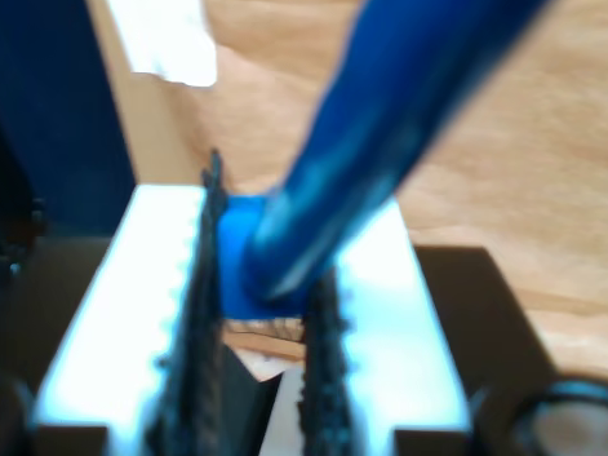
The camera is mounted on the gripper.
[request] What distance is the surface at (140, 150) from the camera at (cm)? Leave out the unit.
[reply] 43.0
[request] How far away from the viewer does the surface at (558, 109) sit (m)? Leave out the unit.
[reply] 0.338
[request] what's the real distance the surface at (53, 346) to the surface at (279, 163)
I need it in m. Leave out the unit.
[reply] 0.323
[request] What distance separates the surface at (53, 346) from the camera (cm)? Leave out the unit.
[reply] 7.7
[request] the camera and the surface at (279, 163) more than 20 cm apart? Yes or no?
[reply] yes
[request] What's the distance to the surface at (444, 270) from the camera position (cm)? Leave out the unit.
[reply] 9.3
